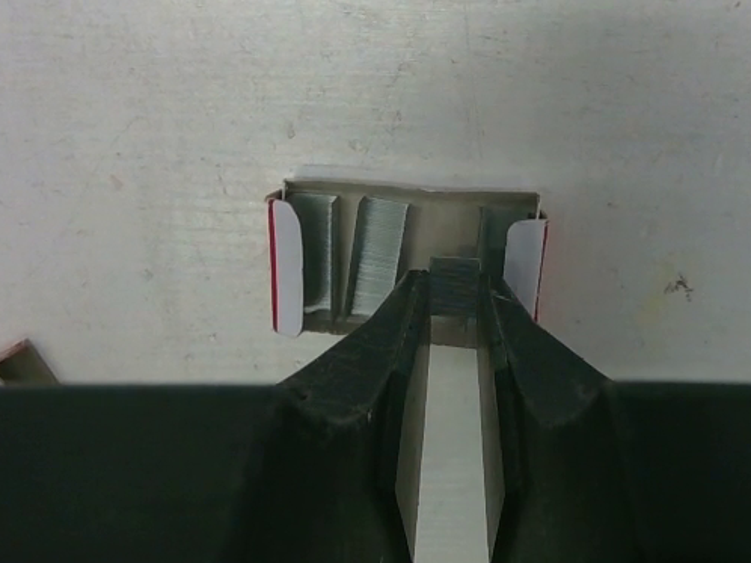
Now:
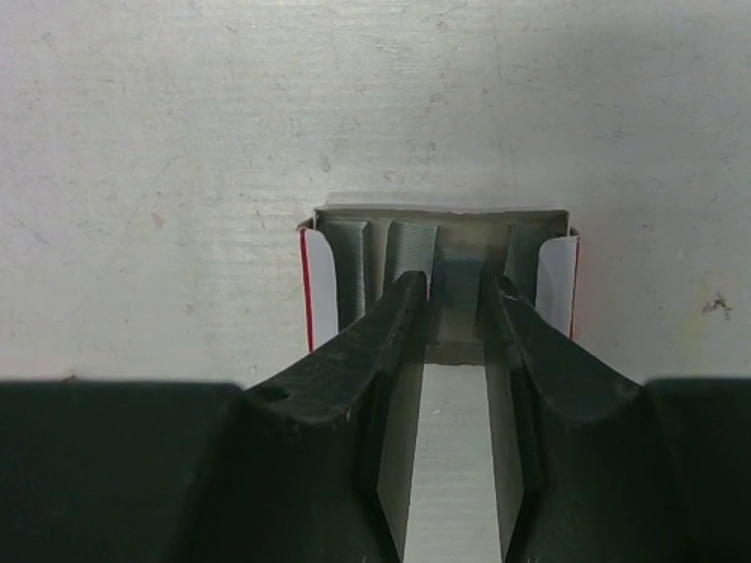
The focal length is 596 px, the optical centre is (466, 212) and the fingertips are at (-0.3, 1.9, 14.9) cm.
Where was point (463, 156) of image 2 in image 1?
[429, 127]
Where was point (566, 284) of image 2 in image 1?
[533, 266]
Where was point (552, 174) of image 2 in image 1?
[519, 149]
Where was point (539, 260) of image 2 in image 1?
[507, 241]
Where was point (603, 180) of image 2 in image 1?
[570, 157]
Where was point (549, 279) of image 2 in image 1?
[517, 261]
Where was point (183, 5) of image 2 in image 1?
out of view
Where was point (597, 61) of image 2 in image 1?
[567, 35]
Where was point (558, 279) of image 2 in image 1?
[525, 260]
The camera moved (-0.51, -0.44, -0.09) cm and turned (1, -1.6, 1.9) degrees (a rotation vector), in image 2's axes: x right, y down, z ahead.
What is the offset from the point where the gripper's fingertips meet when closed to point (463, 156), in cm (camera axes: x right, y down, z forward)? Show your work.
In image 1: (429, 127)
Lens distortion: small
Without the rotation = (429, 127) rotated by (-1, 1.6, -1.9) degrees = (443, 139)
Disparity in x = 443 - 463 = -20 px
Pixels from centre = 443 - 466 = -23 px
Depth = (focal length * move right - pixels from centre * move ahead) / disparity = (596 * (-0.51) - (-23) * (-0.09)) / (-20) = (-303.96 - 2.07) / (-20) = -306.03 / (-20) = 15.3 cm
Right of the camera = (x - centre x) * depth / focal length = (463 - 466) * 15.3 / 596 = -0.1 cm
Down from the camera = (y - centre y) * depth / focal length = (156 - 212) * 15.3 / 596 = -1.4 cm
From the fingertips = (right, down, depth) - fingertips = (-0.1, -1.4, 15.3) - (-0.3, 1.9, 14.9) = (0.2, -3.3, 0.4) cm
Between the fingers? no
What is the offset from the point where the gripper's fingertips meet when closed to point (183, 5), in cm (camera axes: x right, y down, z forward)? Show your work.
In image 1: out of view, so can't triangulate
Depth by eye ~ 14.5 cm
Right of the camera = (x - centre x) * depth / focal length = (183 - 466) * 14.5 / 596 = -6.9 cm
Down from the camera = (y - centre y) * depth / focal length = (5 - 212) * 14.5 / 596 = -5.0 cm
From the fingertips = (right, down, depth) - fingertips = (-6.9, -5.0, 14.5) - (-0.3, 1.9, 14.9) = (-6.6, -6.9, -0.4) cm
Between the fingers? no
